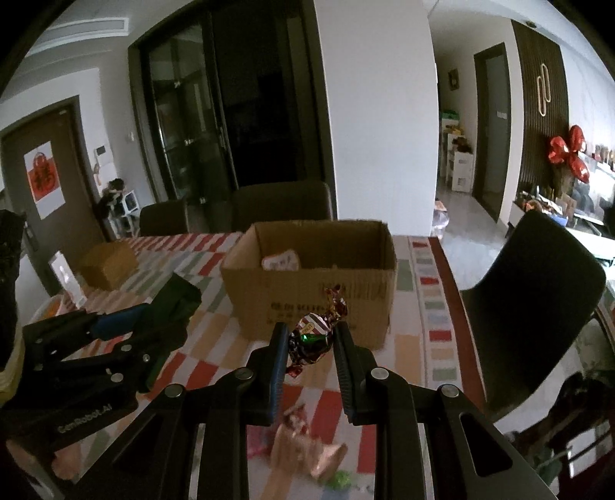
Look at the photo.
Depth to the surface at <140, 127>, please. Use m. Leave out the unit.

1.339

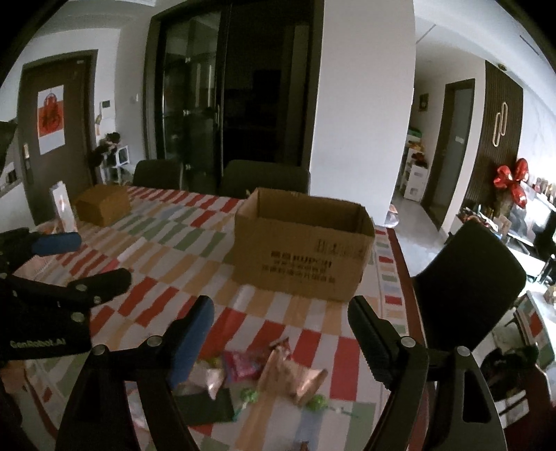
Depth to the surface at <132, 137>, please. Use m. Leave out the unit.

1.596

